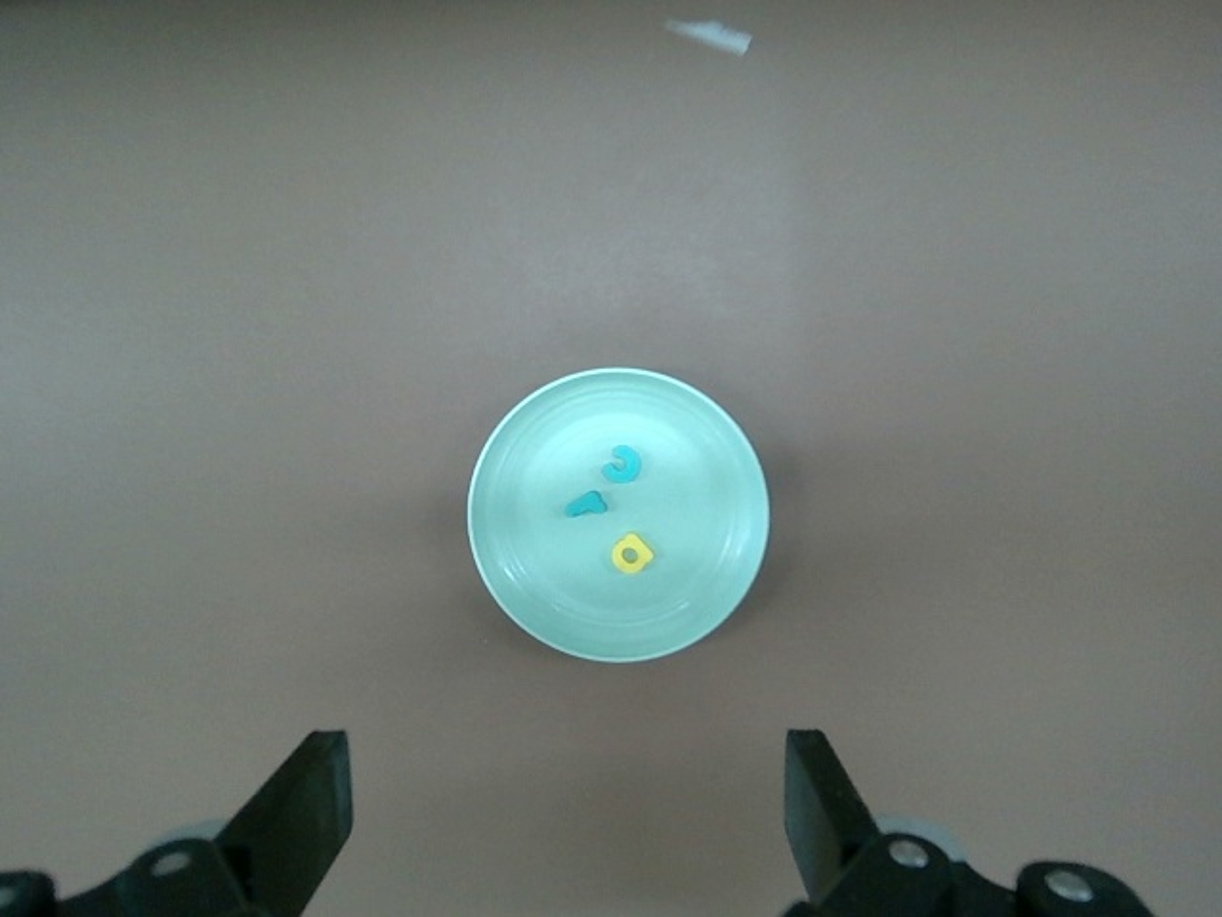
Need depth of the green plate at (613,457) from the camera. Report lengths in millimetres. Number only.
501
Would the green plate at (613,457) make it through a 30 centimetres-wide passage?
yep
